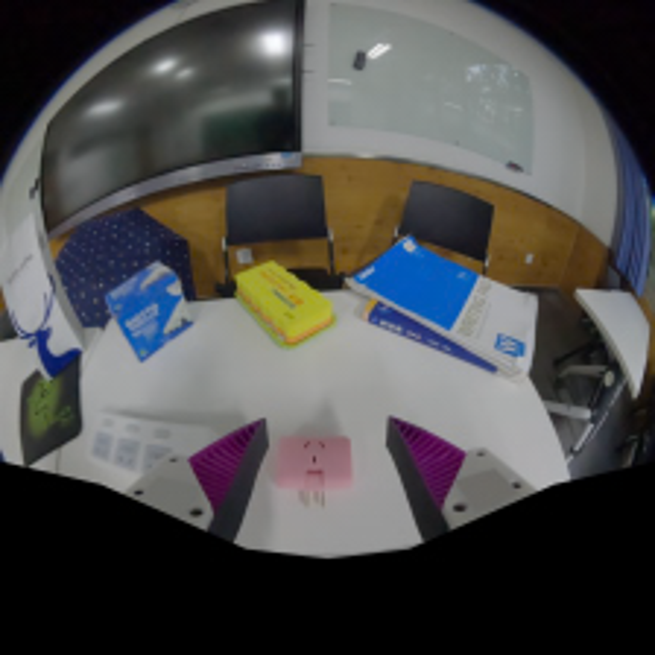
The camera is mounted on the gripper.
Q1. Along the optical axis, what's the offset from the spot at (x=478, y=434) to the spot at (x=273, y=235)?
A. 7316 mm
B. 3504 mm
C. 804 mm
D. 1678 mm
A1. C

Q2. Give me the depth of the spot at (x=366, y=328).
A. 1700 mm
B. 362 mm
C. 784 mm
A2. B

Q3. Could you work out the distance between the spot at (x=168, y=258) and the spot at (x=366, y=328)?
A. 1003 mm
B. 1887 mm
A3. A

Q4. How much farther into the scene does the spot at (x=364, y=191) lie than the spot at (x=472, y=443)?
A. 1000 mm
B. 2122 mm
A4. A

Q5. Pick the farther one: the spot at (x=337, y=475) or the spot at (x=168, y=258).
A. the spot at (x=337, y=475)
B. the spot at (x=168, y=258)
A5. B

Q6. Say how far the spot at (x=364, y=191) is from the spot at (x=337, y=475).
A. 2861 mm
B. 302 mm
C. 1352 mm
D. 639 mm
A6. C

